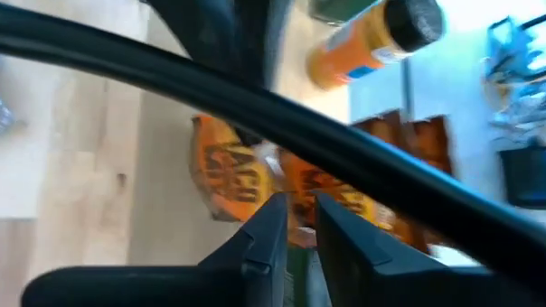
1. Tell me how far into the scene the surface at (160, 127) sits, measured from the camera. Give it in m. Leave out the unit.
0.208
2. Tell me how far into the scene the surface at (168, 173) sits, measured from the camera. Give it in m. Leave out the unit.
0.206
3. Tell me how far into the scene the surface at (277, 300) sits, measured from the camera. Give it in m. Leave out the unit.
0.070
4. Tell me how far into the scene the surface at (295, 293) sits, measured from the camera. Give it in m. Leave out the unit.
0.170
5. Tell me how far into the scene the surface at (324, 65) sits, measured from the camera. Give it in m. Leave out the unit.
0.266
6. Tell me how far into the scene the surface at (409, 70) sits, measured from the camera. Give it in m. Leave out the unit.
1.980
